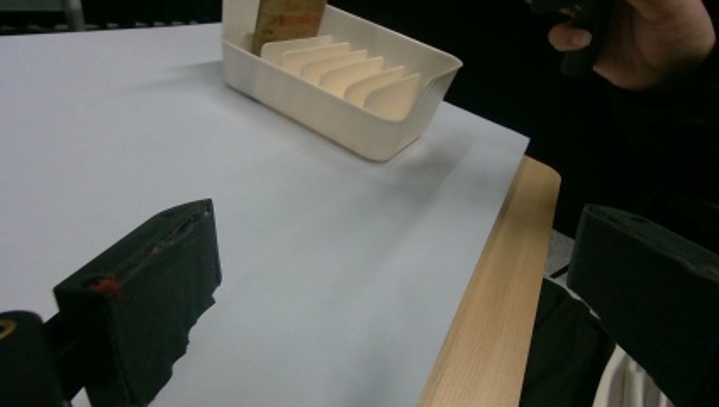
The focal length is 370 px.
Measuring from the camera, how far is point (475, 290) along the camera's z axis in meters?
0.279

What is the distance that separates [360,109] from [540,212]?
0.232 metres

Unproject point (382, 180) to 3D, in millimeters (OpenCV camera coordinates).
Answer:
(21, -21, 340)

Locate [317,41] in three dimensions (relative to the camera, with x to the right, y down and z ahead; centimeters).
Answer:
(-4.9, -19.0, 42.9)

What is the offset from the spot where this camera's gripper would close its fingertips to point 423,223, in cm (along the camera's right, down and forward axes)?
(4.3, 0.8, 19.2)

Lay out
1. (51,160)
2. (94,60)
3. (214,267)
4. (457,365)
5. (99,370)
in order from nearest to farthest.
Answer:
1. (99,370)
2. (214,267)
3. (457,365)
4. (51,160)
5. (94,60)

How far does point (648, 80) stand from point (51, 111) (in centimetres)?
47.6

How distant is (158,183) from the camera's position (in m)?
0.258

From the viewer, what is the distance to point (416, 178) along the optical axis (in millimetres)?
358

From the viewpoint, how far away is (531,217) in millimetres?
389

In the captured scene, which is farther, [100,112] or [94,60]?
[94,60]

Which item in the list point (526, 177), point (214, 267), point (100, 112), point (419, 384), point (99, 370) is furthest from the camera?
point (526, 177)

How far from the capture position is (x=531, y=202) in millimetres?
414

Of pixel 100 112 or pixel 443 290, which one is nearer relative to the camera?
pixel 443 290

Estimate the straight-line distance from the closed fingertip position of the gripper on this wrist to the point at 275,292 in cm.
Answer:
12.4

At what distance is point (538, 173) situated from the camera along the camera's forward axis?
1.586 feet

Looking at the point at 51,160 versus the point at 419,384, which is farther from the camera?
the point at 51,160

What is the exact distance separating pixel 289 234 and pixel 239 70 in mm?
216

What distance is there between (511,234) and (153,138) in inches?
12.93

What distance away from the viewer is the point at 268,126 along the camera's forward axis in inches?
14.29

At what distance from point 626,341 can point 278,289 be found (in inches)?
7.00

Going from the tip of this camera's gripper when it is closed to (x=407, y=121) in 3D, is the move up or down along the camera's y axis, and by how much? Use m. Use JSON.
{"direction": "up", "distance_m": 0.083}

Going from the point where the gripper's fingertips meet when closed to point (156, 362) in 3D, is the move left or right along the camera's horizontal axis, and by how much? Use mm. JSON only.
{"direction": "left", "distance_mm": 47}

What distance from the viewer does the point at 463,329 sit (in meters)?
0.246

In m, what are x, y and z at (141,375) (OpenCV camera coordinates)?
(-0.037, 0.029, 0.063)

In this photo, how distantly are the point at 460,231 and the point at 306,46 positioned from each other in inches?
10.70

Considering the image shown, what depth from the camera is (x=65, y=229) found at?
0.208 m
